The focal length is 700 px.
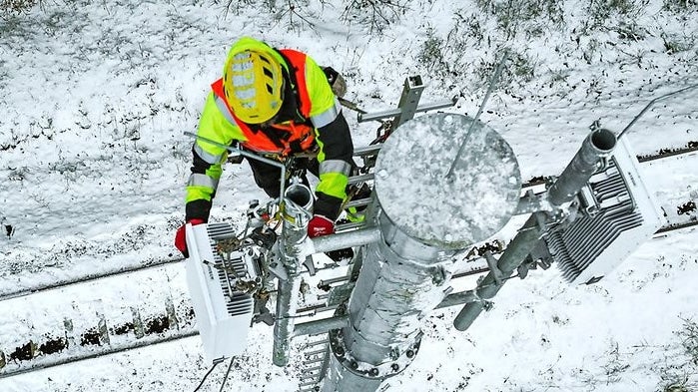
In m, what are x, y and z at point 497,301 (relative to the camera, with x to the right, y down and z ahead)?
(1.70, 1.21, 8.02)

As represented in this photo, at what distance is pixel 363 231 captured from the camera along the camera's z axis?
3314mm

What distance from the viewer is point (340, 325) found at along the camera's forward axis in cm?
445

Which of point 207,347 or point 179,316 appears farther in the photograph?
point 179,316

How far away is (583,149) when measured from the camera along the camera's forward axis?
308 centimetres

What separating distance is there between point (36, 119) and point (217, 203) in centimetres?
259

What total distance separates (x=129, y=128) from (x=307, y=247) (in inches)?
242

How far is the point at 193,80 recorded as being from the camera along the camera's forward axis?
8844 mm

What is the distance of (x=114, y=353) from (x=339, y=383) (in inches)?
147

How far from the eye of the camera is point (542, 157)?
8.51 metres

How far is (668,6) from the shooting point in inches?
375

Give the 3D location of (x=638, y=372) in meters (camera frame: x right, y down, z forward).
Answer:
(3.31, 2.02, 7.99)

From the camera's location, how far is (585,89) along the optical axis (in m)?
9.09

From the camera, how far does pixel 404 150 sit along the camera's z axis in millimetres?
2938

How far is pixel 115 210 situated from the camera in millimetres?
8328

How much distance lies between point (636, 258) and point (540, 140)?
1.81 metres

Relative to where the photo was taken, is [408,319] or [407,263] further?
[408,319]

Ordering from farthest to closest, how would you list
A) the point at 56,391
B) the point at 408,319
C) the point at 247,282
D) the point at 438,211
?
the point at 56,391 → the point at 247,282 → the point at 408,319 → the point at 438,211

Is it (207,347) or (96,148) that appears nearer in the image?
(207,347)

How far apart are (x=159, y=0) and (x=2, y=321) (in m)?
4.49

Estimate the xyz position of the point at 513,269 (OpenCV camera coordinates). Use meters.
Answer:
(1.02, 0.46, 4.33)

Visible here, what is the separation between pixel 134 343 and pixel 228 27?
418 centimetres

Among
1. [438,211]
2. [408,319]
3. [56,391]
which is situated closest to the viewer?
[438,211]
